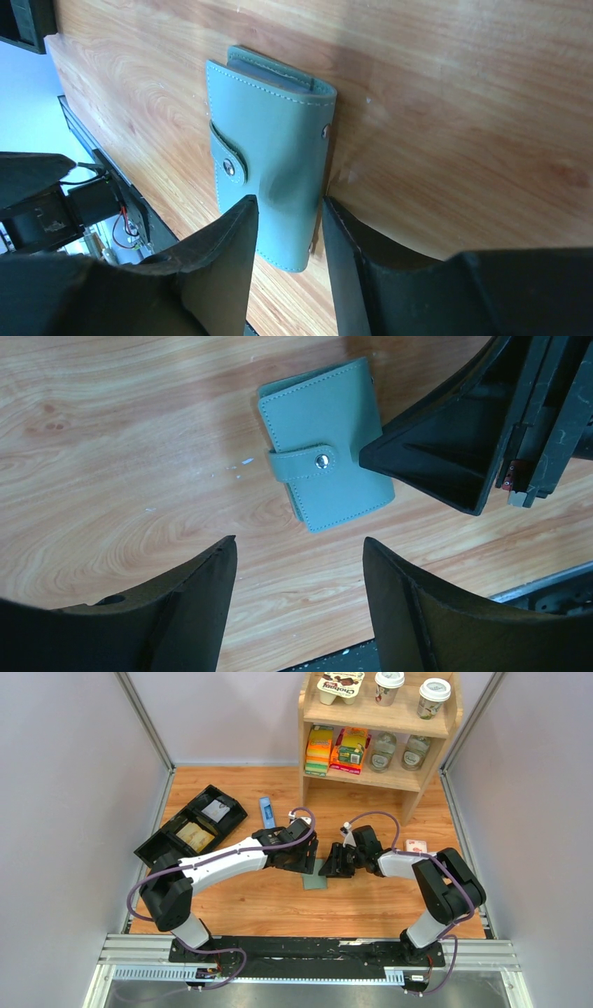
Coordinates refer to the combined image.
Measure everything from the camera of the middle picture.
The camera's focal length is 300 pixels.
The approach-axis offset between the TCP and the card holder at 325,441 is 0.083 m.
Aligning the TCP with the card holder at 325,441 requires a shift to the right.
